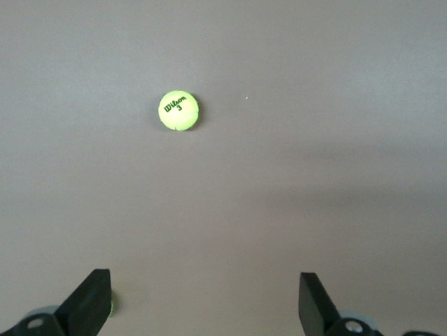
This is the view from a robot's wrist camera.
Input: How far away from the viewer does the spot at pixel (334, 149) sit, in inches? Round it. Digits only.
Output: 24
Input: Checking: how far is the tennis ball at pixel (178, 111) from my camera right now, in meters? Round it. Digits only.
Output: 0.54
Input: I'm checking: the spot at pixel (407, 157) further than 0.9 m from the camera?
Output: No
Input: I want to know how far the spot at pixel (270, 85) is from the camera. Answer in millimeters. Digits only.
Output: 582
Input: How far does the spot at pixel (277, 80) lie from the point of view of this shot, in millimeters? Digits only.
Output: 580
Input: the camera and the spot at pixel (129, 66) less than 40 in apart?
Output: Yes
